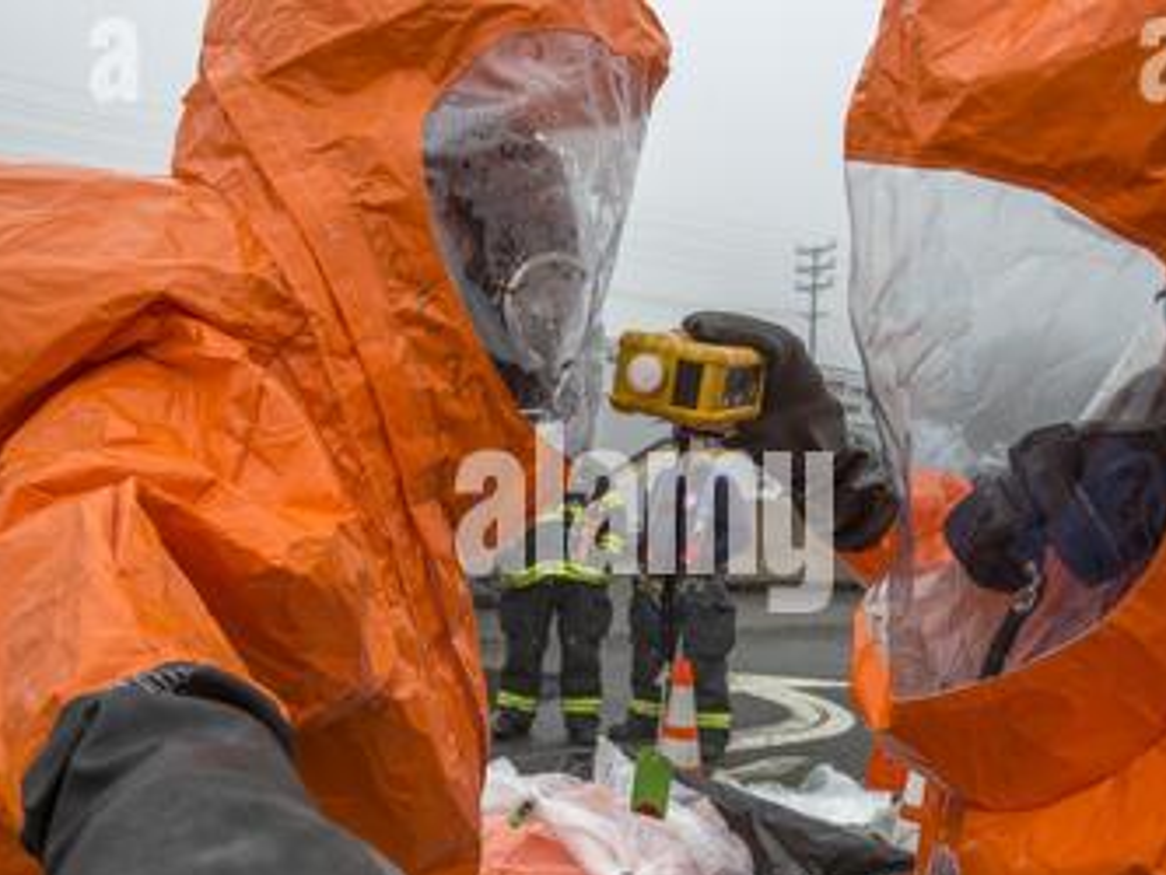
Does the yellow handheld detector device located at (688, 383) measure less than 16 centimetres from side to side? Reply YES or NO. YES
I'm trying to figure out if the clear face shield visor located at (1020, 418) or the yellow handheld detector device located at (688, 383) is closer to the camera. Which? the clear face shield visor
